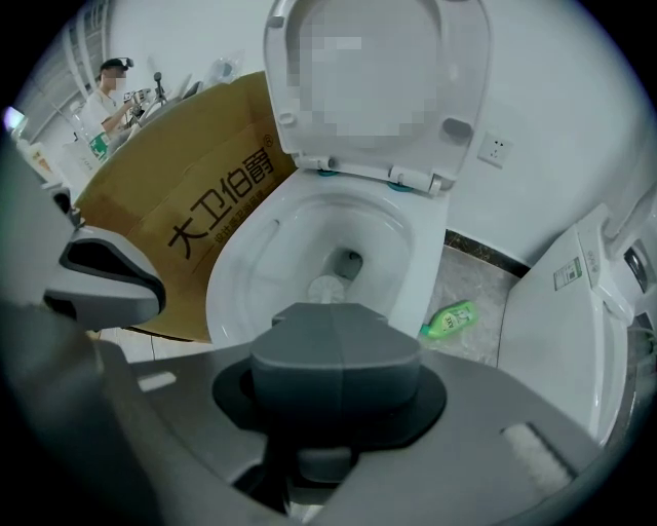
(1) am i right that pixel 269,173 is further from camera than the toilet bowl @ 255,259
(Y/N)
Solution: Y
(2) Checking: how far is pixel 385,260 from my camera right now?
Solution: 0.327 metres
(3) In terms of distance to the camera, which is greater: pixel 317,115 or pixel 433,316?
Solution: pixel 433,316
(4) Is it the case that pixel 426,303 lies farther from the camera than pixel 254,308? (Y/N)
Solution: N
